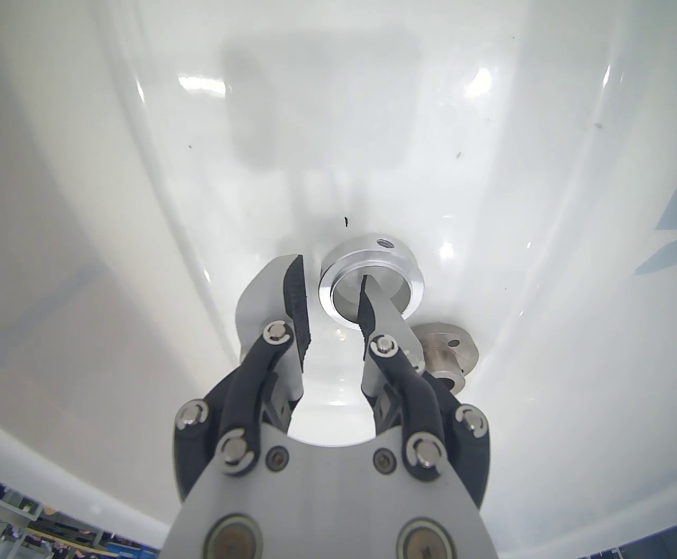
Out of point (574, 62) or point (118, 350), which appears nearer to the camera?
point (574, 62)

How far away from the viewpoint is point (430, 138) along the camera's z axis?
0.311ft

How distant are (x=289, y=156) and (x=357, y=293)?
0.07 meters

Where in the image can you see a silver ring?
(381,251)

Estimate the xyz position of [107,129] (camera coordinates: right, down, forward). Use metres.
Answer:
(-0.089, -0.061, 0.094)

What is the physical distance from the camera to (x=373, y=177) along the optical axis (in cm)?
10.4

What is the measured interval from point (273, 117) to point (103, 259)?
117mm

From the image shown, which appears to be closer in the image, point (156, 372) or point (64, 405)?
point (64, 405)

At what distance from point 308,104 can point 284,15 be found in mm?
26

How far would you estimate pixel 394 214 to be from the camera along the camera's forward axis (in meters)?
0.11

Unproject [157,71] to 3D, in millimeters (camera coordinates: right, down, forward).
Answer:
(-61, -75, 83)

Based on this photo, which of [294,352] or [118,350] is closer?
[294,352]

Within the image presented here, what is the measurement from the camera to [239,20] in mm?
76

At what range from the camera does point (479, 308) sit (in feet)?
0.47

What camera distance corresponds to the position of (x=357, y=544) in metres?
0.05

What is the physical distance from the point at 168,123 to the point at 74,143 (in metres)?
0.04

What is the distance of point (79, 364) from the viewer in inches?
4.43

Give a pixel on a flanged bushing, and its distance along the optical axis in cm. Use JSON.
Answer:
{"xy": [448, 354], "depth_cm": 14.4}

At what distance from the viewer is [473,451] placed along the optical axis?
0.07 meters
